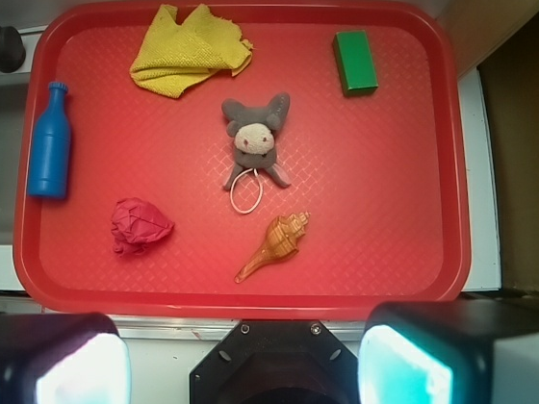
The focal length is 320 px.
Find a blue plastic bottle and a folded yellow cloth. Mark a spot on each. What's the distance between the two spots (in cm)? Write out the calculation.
Blue plastic bottle: at (49, 157), depth ≈ 28.2 cm
Folded yellow cloth: at (188, 49), depth ≈ 29.8 cm
Gap in the image plane ≈ 16.3 cm
Depth gap = 29.8 - 28.2 = 1.6 cm
Straight-line distance = √(gap in the image plane² + depth gap²) = √(16.3² + 1.6²) = 16.4 cm
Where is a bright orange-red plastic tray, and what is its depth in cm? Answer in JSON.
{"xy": [441, 174], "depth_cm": 29.2}
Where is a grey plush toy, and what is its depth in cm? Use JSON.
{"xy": [254, 141], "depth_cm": 26.5}
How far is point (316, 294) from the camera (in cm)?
28.4
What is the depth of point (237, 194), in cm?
29.4
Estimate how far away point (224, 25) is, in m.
0.307
